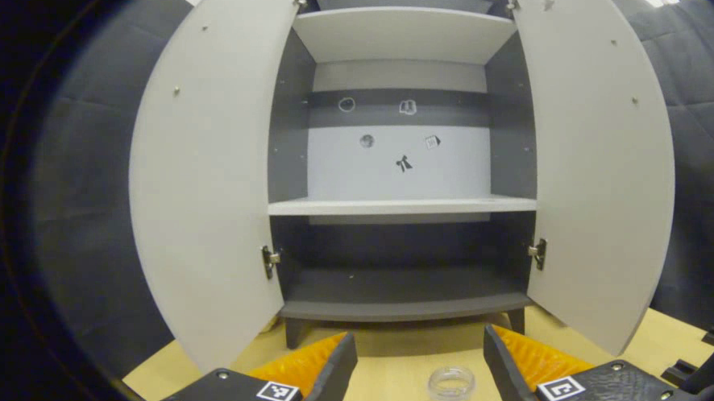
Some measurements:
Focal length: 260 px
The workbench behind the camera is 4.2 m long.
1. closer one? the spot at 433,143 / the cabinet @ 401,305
the cabinet @ 401,305
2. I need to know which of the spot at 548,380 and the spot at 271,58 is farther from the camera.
the spot at 271,58
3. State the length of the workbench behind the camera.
4.2 m
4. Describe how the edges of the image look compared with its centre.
Curved and distorted, with a dark left edge
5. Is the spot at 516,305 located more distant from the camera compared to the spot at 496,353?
yep
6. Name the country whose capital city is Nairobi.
Nairobi is the capital of Kenya.
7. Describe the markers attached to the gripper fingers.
They are square tags with black-and-white patterns.
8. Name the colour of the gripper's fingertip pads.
Orange
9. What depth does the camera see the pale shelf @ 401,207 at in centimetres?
38.5 cm
